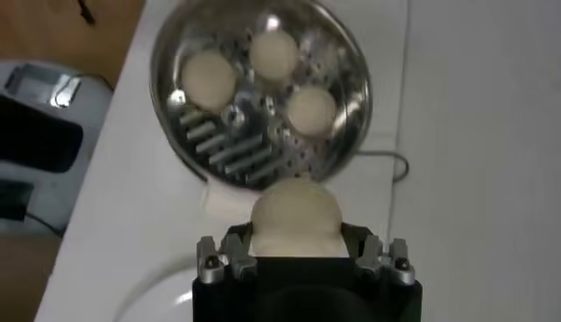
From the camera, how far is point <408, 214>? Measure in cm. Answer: 61.0
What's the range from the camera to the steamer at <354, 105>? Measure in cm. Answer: 41.5
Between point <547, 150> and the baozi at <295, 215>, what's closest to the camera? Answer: baozi at <295, 215>
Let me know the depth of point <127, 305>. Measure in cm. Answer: 47.0
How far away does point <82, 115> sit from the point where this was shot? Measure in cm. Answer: 96.0
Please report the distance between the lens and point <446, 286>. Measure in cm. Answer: 60.0
